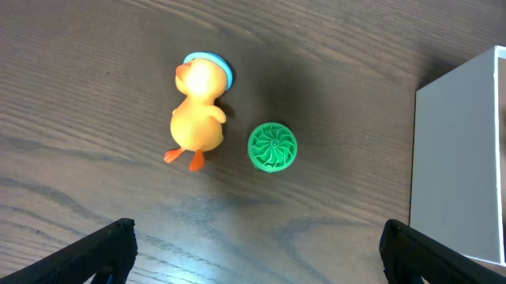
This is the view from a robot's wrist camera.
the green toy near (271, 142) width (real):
5.1 cm
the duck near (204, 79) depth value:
25.3 cm
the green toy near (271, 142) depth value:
26.2 cm
